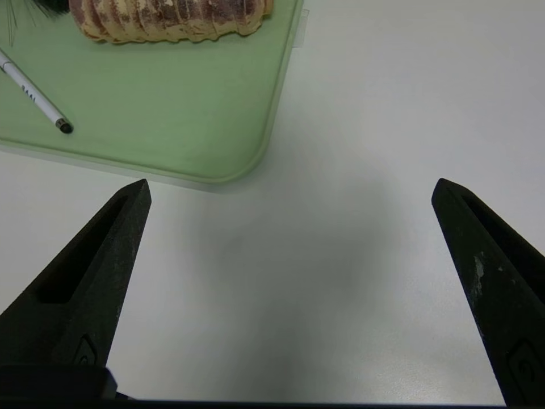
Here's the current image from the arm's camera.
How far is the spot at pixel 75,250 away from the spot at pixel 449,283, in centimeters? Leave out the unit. 19.1
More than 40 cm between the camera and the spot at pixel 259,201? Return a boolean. false
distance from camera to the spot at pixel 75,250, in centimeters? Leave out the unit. 8.5
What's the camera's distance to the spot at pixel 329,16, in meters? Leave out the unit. 0.256
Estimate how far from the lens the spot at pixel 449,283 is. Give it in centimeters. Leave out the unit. 20.6
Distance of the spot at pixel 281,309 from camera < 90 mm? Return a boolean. false
